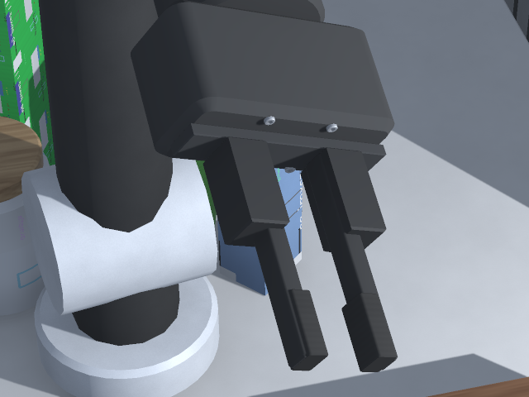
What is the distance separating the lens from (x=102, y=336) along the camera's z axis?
1209 mm

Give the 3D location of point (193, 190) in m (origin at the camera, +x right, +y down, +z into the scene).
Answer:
(-0.044, -0.005, 1.153)

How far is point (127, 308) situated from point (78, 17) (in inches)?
9.43

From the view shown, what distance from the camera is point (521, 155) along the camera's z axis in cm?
140.0

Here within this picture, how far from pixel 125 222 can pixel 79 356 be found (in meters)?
0.12

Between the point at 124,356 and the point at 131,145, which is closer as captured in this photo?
the point at 131,145

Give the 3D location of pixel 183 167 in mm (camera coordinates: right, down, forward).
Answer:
(-51, -20, 1158)

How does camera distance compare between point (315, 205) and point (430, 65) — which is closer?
point (315, 205)

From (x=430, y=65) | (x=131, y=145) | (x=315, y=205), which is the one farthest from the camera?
(x=430, y=65)

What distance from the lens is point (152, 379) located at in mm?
1199

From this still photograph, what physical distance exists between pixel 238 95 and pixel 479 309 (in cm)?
53.4

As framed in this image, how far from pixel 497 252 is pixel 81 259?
1.104 feet

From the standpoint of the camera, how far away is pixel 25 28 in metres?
1.27

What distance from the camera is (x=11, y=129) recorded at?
124.4 centimetres

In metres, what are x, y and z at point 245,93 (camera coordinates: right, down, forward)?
(-0.008, -0.045, 0.788)

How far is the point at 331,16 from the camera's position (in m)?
1.53

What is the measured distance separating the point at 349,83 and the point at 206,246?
1.152 feet

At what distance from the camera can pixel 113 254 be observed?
1.14 m

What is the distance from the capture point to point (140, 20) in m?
1.03

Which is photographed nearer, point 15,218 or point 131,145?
point 131,145

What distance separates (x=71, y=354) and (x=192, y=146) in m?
0.45

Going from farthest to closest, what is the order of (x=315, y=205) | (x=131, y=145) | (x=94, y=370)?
(x=94, y=370) > (x=131, y=145) > (x=315, y=205)

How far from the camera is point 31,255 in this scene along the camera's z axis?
1.25 metres
